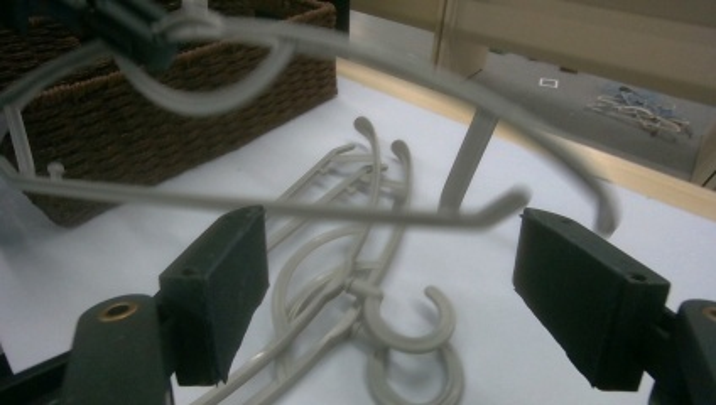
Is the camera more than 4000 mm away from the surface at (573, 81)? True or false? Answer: false
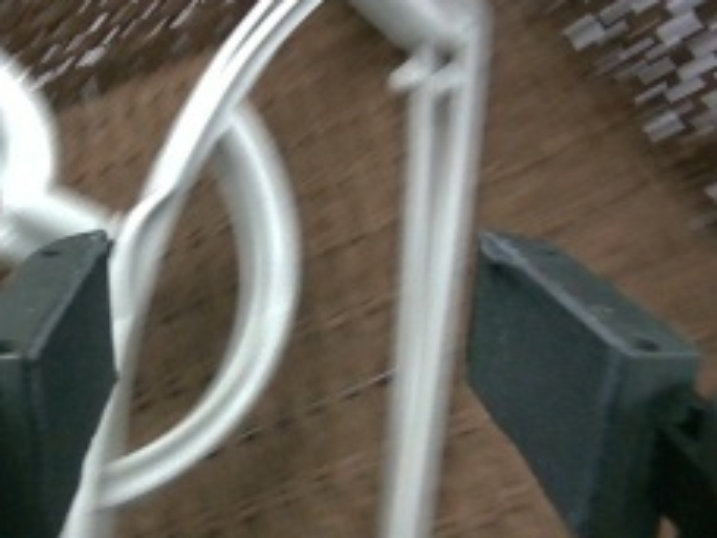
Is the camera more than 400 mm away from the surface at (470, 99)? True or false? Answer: false
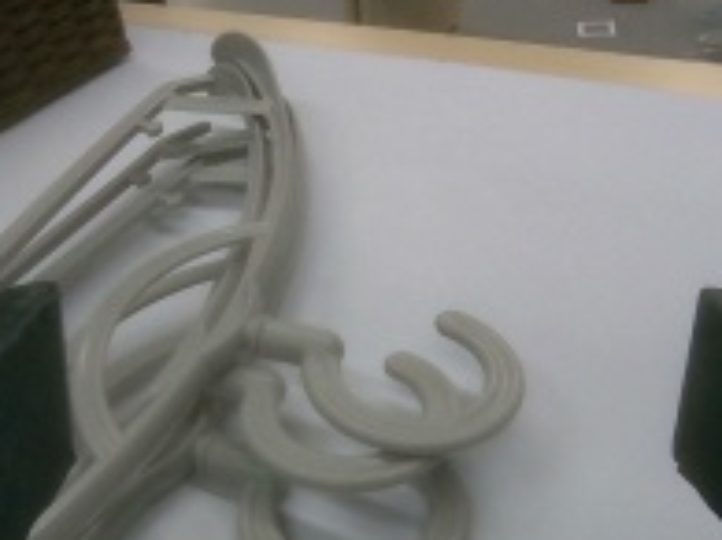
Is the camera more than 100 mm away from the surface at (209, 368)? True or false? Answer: true
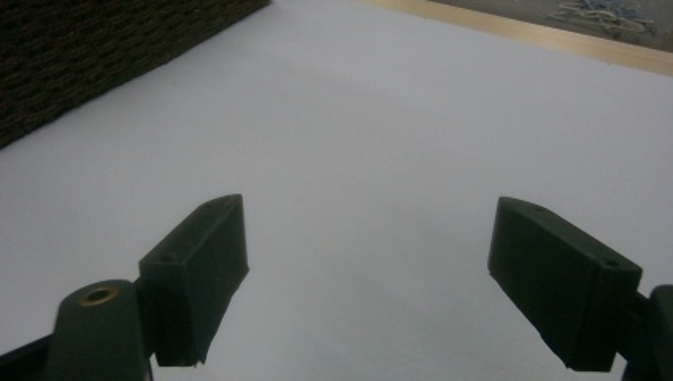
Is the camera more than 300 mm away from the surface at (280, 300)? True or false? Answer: false
